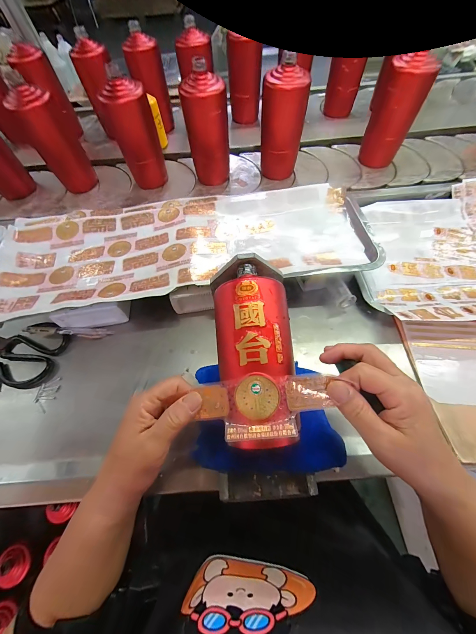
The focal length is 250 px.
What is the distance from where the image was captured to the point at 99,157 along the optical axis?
639 mm

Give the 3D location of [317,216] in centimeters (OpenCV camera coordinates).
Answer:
(14.5, -18.5, 44.9)

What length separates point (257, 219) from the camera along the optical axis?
1.467 ft

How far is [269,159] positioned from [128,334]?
0.46 meters

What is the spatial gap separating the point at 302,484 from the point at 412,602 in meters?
0.11

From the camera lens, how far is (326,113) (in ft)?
2.22

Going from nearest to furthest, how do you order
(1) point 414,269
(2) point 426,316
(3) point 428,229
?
(2) point 426,316 → (1) point 414,269 → (3) point 428,229

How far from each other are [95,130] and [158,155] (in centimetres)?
37.9

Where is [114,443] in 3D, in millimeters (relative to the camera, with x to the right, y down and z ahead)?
(-107, 110, 213)

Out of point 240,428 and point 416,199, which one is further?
point 416,199

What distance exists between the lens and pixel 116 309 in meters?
0.38

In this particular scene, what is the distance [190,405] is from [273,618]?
169 mm

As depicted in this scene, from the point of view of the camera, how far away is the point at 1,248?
16.24 inches

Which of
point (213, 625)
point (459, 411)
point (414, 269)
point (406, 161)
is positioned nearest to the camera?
point (213, 625)

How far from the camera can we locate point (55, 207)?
54.4 cm

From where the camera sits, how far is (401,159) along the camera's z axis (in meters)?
0.56

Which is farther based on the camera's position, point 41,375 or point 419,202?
point 419,202

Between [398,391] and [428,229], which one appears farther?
[428,229]

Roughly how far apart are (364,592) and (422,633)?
0.139ft

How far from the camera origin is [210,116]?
442 mm

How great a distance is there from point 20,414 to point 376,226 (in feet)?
2.23

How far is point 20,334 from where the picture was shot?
0.40m

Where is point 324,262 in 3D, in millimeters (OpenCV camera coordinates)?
(137, -87, 387)
